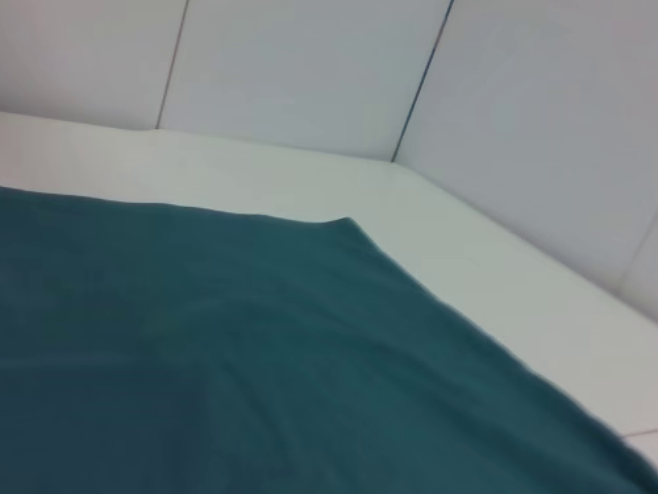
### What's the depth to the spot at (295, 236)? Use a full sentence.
Relative to the camera, the spot at (295, 236) sits at a depth of 726 mm.

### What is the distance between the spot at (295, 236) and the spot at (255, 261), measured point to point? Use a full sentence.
The spot at (255, 261) lies at a distance from the spot at (295, 236) of about 86 mm.

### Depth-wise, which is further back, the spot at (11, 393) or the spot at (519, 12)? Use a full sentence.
Between the spot at (11, 393) and the spot at (519, 12), the greater distance from the camera belongs to the spot at (519, 12).

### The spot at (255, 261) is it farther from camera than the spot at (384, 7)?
no

